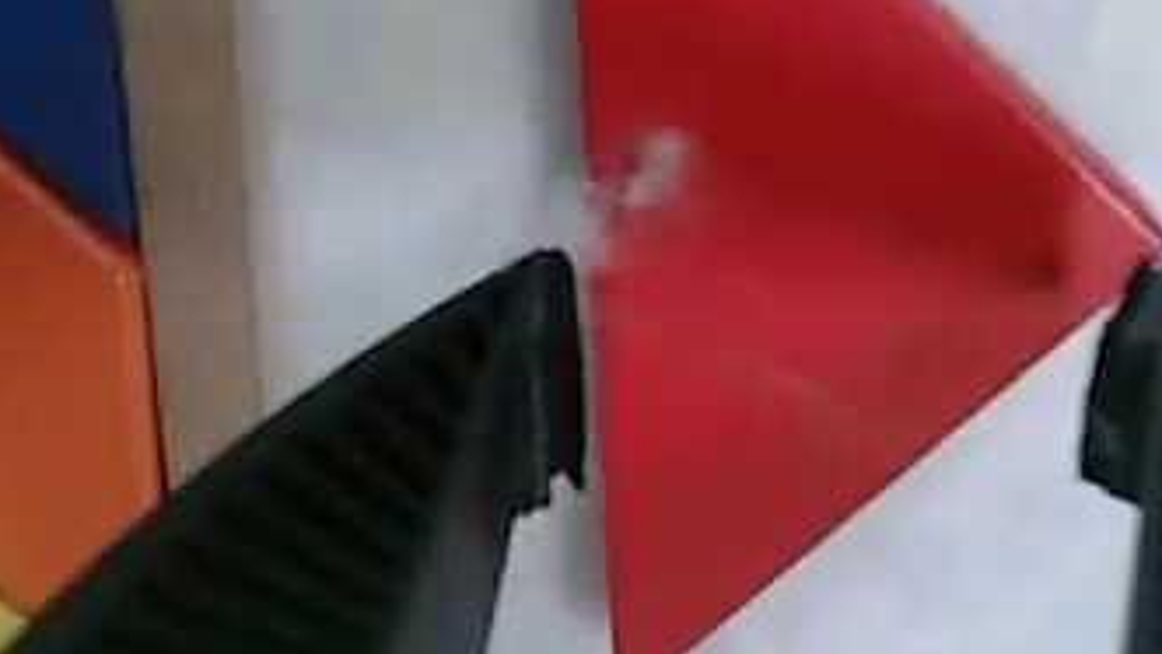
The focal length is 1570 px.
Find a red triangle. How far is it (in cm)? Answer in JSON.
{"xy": [859, 229], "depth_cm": 13.4}
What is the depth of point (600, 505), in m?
0.152
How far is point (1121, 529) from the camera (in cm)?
15.2
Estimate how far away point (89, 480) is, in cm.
14.3
